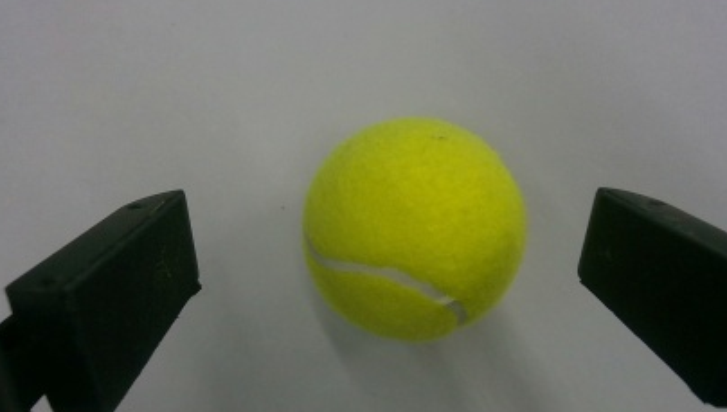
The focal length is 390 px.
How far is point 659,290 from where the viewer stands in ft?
0.237

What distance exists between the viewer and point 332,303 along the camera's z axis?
0.362 feet

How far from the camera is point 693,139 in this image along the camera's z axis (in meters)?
0.159

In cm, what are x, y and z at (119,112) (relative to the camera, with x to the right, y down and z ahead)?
(-10.5, -4.0, 16.7)

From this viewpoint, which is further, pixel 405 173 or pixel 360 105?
pixel 360 105

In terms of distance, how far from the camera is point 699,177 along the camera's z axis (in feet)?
0.511

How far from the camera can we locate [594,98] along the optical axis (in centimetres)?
16.3

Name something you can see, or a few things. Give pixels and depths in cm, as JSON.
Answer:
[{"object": "ball", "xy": [414, 229], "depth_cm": 9.1}]

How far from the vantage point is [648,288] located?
0.244 feet

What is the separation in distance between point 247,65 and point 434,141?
4.27 inches

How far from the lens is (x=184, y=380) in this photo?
0.477 feet

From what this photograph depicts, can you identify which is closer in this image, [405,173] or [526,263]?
[405,173]

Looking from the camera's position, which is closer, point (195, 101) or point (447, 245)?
point (447, 245)

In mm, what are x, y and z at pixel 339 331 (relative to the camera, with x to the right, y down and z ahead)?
(-9, 48, 148)

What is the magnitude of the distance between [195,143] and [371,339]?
0.354 feet

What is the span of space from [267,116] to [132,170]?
0.061m

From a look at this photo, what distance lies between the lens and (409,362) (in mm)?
145

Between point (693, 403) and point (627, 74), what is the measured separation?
129mm
